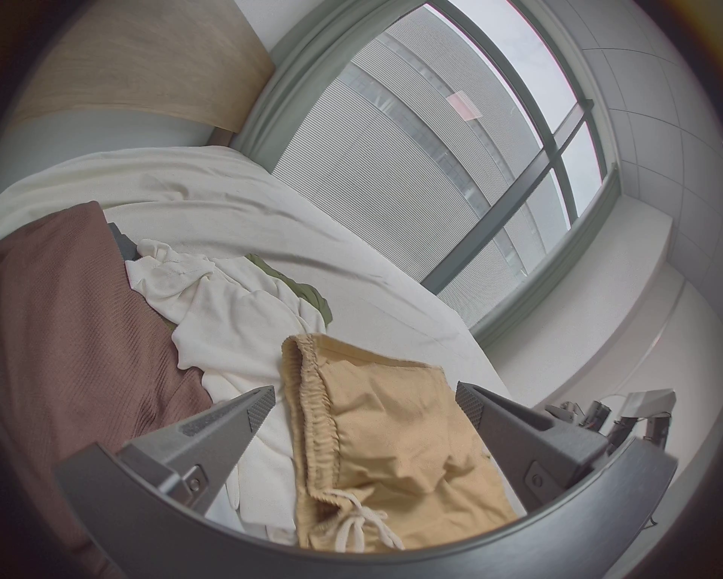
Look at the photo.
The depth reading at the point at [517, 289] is 148.6 centimetres.
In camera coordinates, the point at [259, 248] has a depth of 34.6 centimetres.
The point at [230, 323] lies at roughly 16.2 centimetres from the camera.
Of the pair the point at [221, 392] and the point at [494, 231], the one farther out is the point at [494, 231].
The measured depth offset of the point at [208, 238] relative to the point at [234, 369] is 12.8 centimetres.
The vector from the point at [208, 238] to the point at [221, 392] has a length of 25.9 centimetres.
